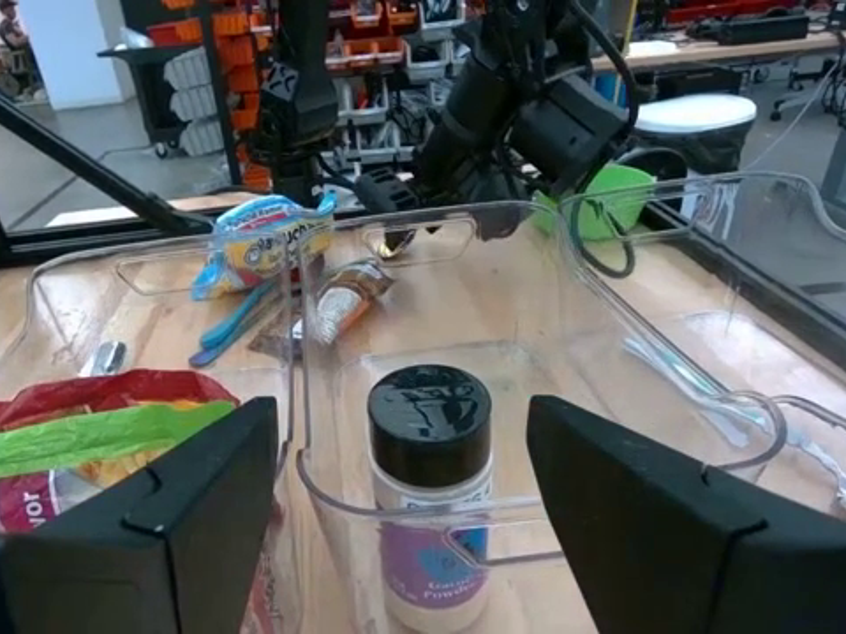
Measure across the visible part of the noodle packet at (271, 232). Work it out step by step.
Physical size ≈ 14.1 cm
Endpoints: (204, 266), (335, 201)
Size in pixels = √((335 − 204)² + (266 − 201)²) = 146 px
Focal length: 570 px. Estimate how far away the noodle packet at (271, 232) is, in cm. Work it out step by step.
Distance = focal length × physical size / size in pixels = 570 × 14.1 / 146 = 55.0 cm
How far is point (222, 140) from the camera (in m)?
2.662
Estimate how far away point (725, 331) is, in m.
0.413
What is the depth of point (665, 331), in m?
0.422
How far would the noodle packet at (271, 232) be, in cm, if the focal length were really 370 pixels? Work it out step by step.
Distance = focal length × physical size / size in pixels = 370 × 14.1 / 146 = 35.7 cm
